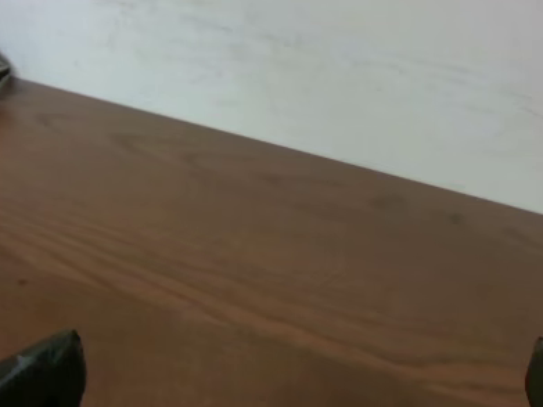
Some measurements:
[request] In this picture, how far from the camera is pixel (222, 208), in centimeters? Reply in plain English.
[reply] From the lens, pixel (222, 208) is about 46.7 cm away.
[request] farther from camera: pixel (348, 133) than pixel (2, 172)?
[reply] Yep.
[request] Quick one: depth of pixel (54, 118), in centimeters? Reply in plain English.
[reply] In camera coordinates, pixel (54, 118) has a depth of 59.7 cm.
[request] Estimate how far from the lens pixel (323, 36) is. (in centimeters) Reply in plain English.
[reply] The depth of pixel (323, 36) is 54.2 cm.
